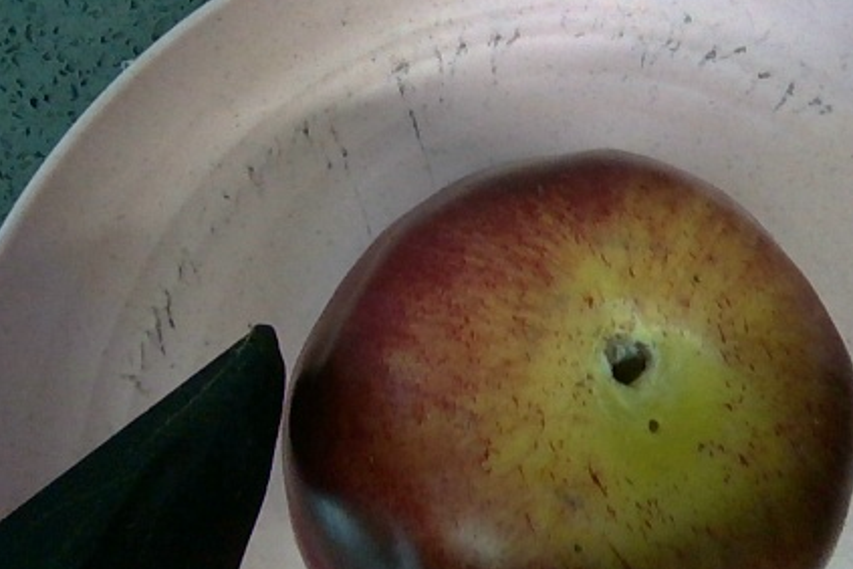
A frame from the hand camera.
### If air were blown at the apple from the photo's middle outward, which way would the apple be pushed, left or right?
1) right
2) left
1

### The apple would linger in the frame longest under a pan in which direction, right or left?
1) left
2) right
2

